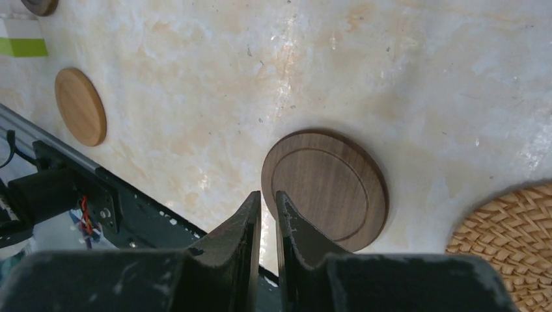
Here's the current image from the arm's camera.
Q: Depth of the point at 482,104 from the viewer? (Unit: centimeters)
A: Looks like 13.1 centimetres.
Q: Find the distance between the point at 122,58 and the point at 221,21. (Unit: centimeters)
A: They're about 12.5 centimetres apart.
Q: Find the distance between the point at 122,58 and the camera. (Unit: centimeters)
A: Looks like 25.8 centimetres.
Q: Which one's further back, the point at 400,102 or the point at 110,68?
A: Looks like the point at 110,68.
